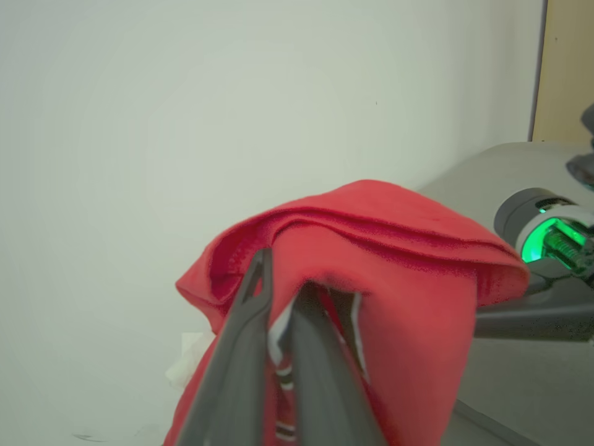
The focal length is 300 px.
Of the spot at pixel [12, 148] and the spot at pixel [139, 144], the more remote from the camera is the spot at pixel [139, 144].
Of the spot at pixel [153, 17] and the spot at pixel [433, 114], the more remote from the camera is the spot at pixel [433, 114].
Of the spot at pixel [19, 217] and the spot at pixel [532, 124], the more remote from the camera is the spot at pixel [532, 124].
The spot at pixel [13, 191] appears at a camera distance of 35.1 centimeters.
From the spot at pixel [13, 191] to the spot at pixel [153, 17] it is 29.8 centimeters.
